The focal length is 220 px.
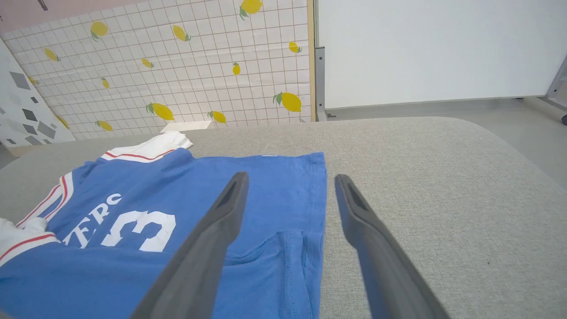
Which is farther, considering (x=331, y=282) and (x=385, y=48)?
(x=385, y=48)

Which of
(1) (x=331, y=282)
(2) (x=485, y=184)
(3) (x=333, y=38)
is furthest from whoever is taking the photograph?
(3) (x=333, y=38)

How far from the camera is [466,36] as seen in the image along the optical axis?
0.792 metres

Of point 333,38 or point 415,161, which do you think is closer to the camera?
point 415,161

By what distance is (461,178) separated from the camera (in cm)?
28.2

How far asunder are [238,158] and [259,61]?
545 mm

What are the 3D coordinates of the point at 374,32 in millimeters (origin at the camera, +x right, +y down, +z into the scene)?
(344, -477, 808)

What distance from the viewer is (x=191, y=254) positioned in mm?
65

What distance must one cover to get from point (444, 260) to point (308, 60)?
0.699 metres

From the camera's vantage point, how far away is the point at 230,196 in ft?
0.305

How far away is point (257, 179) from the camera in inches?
11.85

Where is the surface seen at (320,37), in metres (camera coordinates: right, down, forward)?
(0.144, -0.468, 0.832)

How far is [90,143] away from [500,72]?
1412 mm

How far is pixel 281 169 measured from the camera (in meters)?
0.312

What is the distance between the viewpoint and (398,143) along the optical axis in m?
0.350

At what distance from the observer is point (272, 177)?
0.302m

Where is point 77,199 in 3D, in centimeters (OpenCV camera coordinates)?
(-28.1, 5.5, 28.8)

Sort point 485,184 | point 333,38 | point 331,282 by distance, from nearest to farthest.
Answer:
point 331,282 < point 485,184 < point 333,38

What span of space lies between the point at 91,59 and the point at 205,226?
3.515 ft

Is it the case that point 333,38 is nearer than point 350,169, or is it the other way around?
point 350,169

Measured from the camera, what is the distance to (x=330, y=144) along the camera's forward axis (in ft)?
1.177

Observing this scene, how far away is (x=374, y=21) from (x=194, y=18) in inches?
24.84

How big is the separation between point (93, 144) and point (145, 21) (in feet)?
1.645
